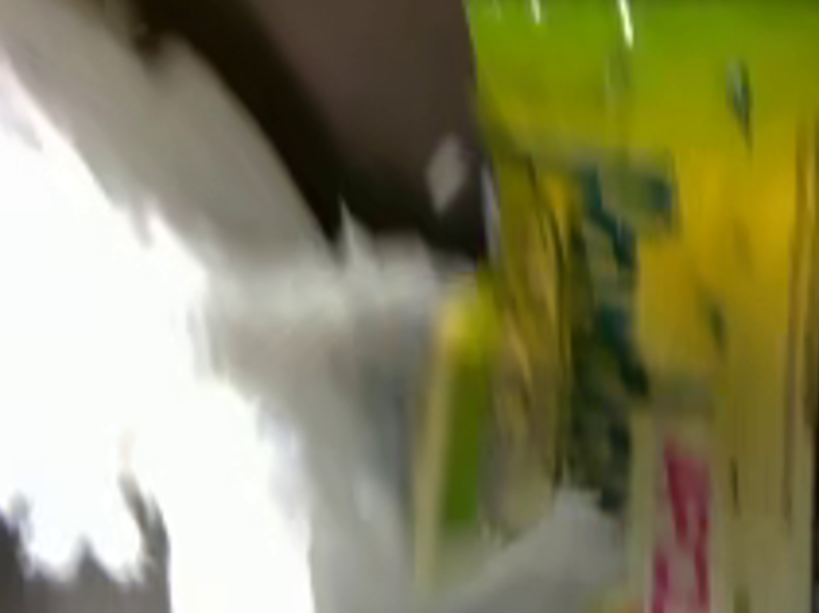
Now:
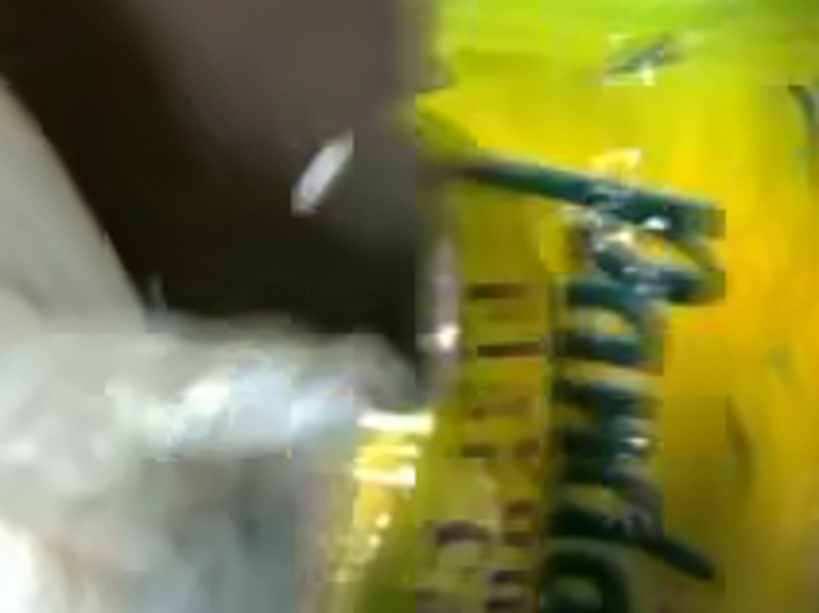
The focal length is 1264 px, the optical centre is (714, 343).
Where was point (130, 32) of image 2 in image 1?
[312, 96]
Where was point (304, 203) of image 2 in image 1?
[431, 199]
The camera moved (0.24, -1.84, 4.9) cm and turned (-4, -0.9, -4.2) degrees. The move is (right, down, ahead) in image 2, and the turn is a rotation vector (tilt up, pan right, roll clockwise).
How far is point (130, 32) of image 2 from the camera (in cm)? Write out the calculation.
Match in image 1: (312, 96)
Lens distortion: small
Corrected for the turn = (312, 96) rotated by (4, 0.9, 4.2) degrees = (350, -24)
Disparity in x = 350 - 130 = 220 px
Pixels from centre = 350 - 714 = -364 px
Depth = (focal length * move right - pixels from centre * move ahead) / disparity = (1264 * 0.24 - (-364) * 4.9) / 220 = (303.36 - (-1783.6)) / 220 = 2086.96 / 220 = 9.5 cm
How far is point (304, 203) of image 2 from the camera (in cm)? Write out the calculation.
Match in image 1: (431, 199)
Lens distortion: small
Corrected for the turn = (431, 199) rotated by (4, 0.9, 4.2) degrees = (463, 90)
Disparity in x = 463 - 304 = 159 px
Pixels from centre = 463 - 714 = -251 px
Depth = (focal length * move right - pixels from centre * move ahead) / disparity = (1264 * 0.24 - (-251) * 4.9) / 159 = (303.36 - (-1229.9)) / 159 = 1533.26 / 159 = 9.6 cm
